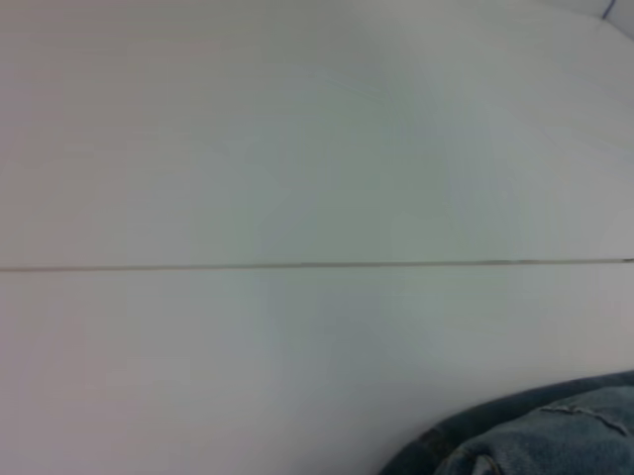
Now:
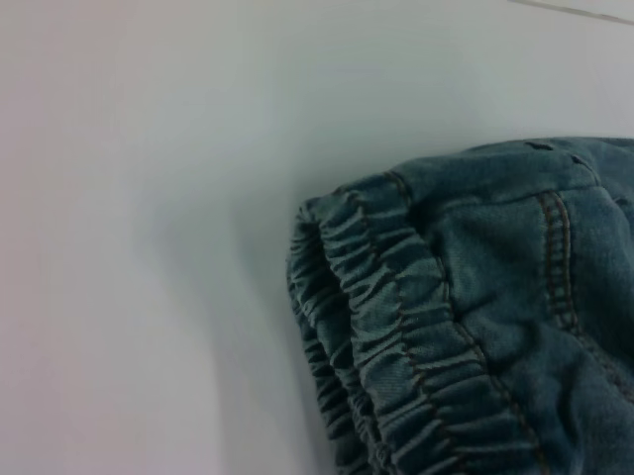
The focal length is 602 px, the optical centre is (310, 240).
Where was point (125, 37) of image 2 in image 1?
[104, 364]
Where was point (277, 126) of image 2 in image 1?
[248, 423]
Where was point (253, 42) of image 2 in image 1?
[220, 345]
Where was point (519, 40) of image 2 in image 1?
[460, 297]
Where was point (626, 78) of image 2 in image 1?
[566, 314]
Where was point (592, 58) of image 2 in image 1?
[530, 302]
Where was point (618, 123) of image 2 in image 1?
[569, 359]
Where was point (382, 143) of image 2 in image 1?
[350, 422]
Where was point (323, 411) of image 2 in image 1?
out of view
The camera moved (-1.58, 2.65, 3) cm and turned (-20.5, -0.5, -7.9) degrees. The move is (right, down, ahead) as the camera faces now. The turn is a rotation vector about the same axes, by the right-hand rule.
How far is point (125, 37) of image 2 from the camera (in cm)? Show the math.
Same point in image 1: (104, 364)
Lens distortion: small
Without the rotation = (104, 364) rotated by (20.5, 0.5, 7.9) degrees = (110, 118)
Disparity in y = 118 - 37 = 81 px
Pixels from centre = 118 - 240 = -122 px
Depth = (focal length * move down - pixels from centre * move ahead) / disparity = (602 * 2.65 - (-122) * 3) / 81 = (1595.3 - (-366)) / 81 = 1961.3 / 81 = 24.2 cm
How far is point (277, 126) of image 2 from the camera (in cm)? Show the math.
Same point in image 1: (248, 423)
Lens distortion: small
Without the rotation = (248, 423) rotated by (20.5, 0.5, 7.9) degrees = (247, 193)
Disparity in y = 193 - 126 = 67 px
Pixels from centre = 193 - 240 = -47 px
Depth = (focal length * move down - pixels from centre * move ahead) / disparity = (602 * 2.65 - (-47) * 3) / 67 = (1595.3 - (-141)) / 67 = 1736.3 / 67 = 25.9 cm
